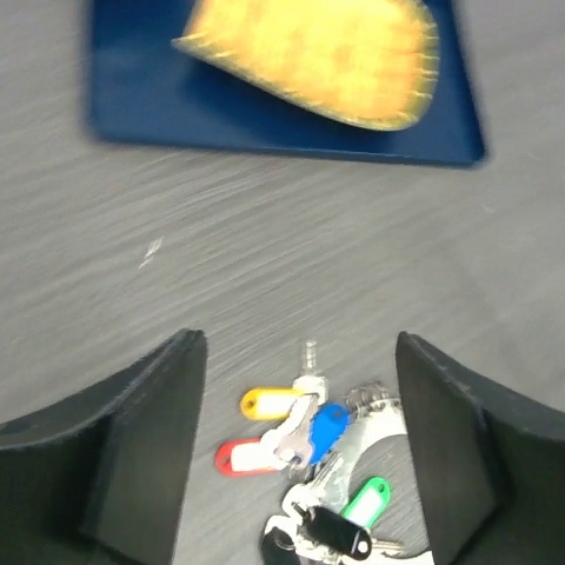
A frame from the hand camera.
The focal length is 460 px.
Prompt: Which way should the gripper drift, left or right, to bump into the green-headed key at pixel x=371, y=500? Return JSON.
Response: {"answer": "right"}

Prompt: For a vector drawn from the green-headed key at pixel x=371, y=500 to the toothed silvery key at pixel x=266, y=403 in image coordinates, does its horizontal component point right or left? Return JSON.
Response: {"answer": "left"}

